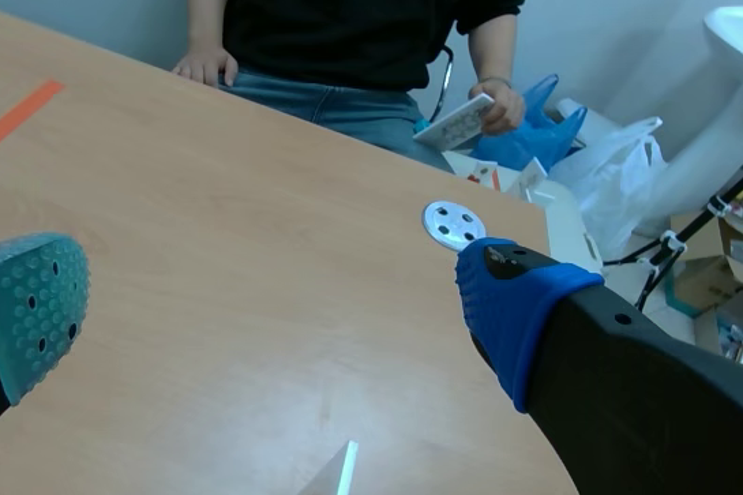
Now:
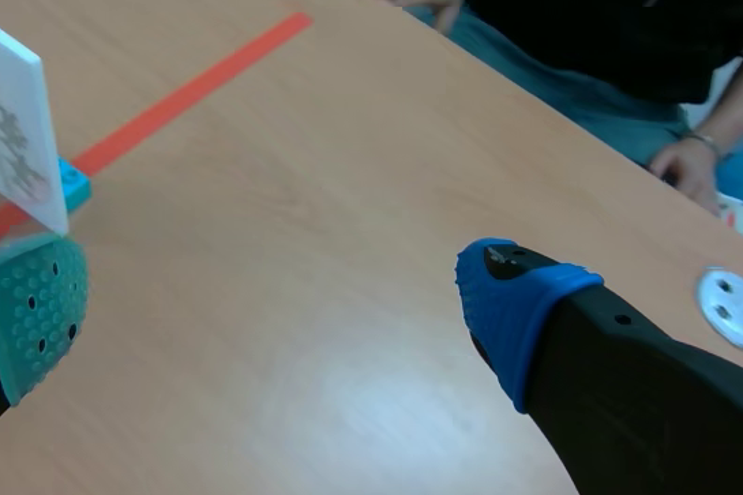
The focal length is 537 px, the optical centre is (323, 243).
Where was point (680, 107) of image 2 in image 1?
[408, 94]
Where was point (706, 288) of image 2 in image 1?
[430, 216]
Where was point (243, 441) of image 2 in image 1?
[64, 432]
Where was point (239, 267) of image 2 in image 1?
hidden
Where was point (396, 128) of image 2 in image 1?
[155, 157]
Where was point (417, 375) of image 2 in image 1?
[210, 339]
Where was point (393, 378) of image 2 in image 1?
[189, 346]
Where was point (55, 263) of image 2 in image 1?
on the gripper
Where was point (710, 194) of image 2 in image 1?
[446, 156]
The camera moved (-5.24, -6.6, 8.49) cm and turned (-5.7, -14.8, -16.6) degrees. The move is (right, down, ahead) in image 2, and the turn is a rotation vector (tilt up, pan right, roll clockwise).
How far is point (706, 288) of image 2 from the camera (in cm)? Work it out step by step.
Same point in image 1: (430, 216)
Lens distortion: too large to triangulate
Depth ≈ 44.3 cm
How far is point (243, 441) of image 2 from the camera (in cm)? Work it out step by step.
Same point in image 1: (64, 432)
Lens distortion: small
Corrected for the turn = (64, 432) rotated by (5.7, 14.8, 16.6) degrees = (191, 307)
Parallax in y = 307 - 441 = -134 px
Pixels from centre = 307 - 243 = 64 px
Depth = (focal length × move down - pixels from centre × move ahead) / parallax = (537 × (-6.6) - 64 × 8.49) / (-134) = (-3544.2 - 543.36) / (-134) = -4087.56 / (-134) = 30.5 cm
